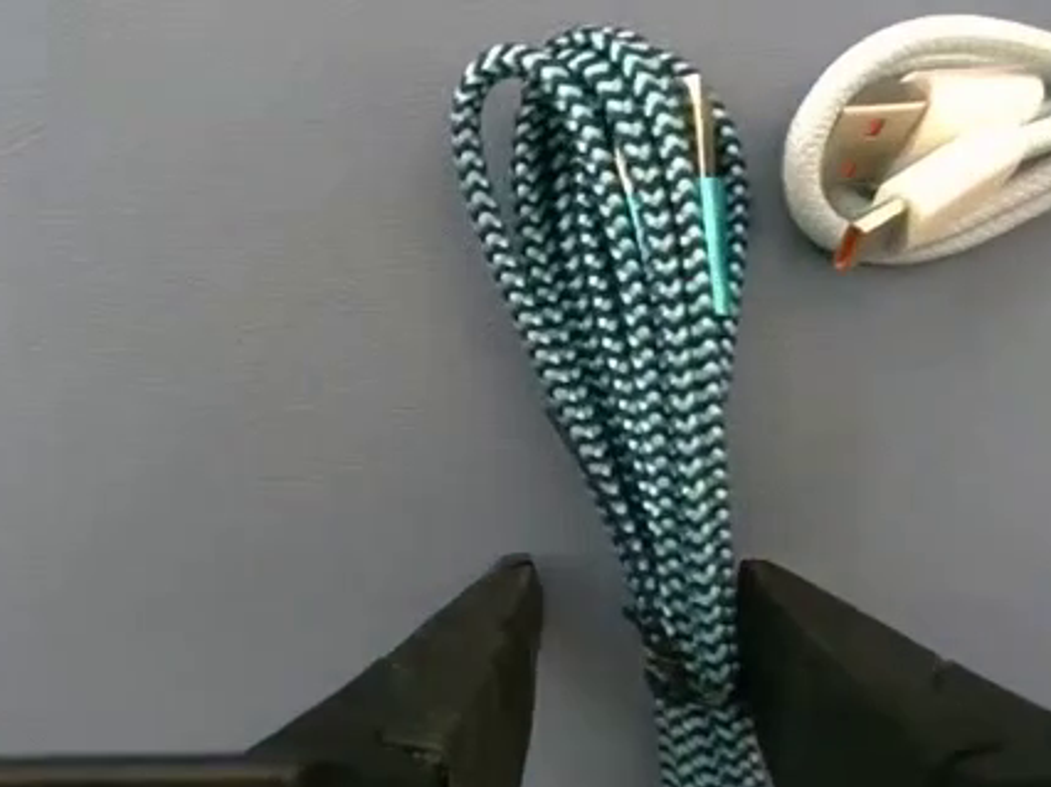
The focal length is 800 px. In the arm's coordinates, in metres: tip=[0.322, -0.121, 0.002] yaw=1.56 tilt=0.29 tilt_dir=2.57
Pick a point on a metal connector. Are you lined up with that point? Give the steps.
Metal connector: pixel (874, 230)
Spot straight below the gripper: (640, 591)
Offset right in the image ≈ 0.026 m
Offset up in the image ≈ 0.047 m
Image right, in the arm's axes = (cos(yaw), sin(yaw)) = (cos(1.56), sin(1.56)) = (0.011, 1.000)
Image up, in the arm's axes = (-sin(yaw), cos(yaw)) = (-1.000, 0.011)
Move = offset right × image right + offset up × image up = 0.026 × (0.011, 1.000) + 0.047 × (-1.000, 0.011) = (-0.047, 0.027) m
Goal = tip + move = (0.322, -0.121) + (-0.047, 0.027) = (0.275, -0.094) m
Length of the move = √((-0.047)² + 0.027²) = 0.054 m
Lined up (within 0.02 m)? 0.054 ≥ 0.02, so no
